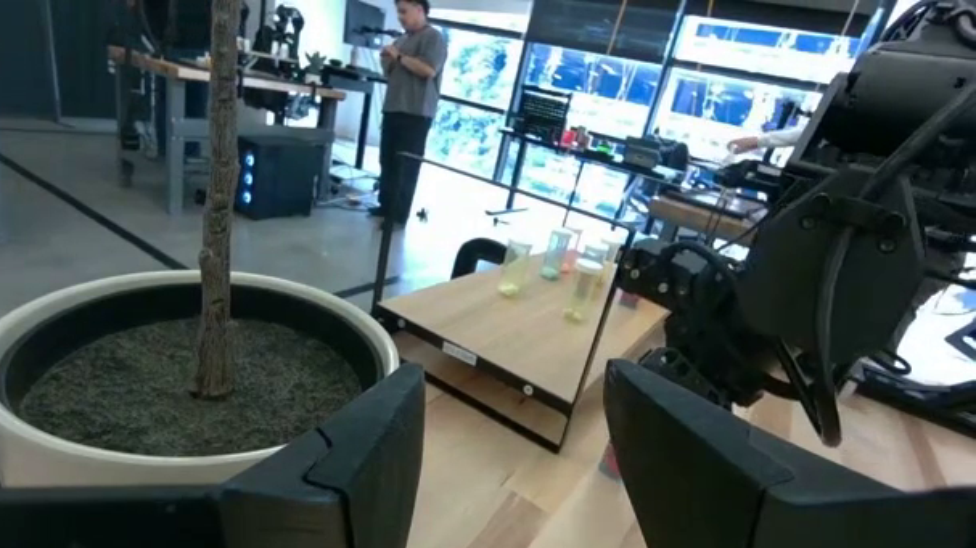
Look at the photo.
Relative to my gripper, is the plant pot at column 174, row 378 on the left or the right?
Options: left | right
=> left
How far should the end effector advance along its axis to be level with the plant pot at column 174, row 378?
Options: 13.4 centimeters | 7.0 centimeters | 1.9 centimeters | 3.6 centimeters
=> 7.0 centimeters
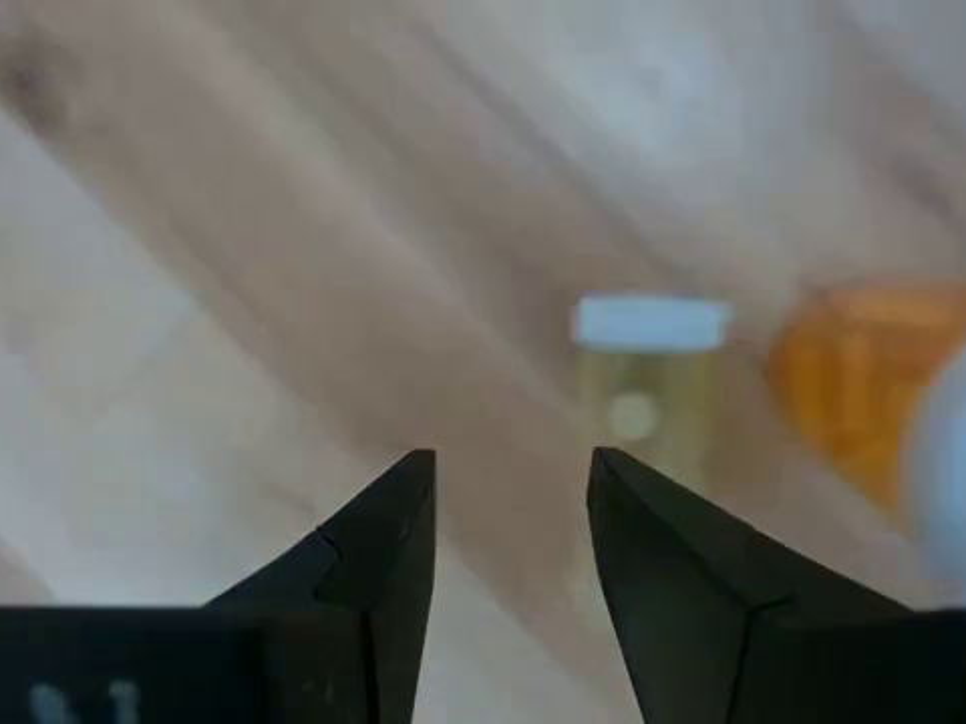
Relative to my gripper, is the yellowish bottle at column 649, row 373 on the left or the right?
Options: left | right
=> right
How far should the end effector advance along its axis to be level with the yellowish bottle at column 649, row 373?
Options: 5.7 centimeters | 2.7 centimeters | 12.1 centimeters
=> 2.7 centimeters
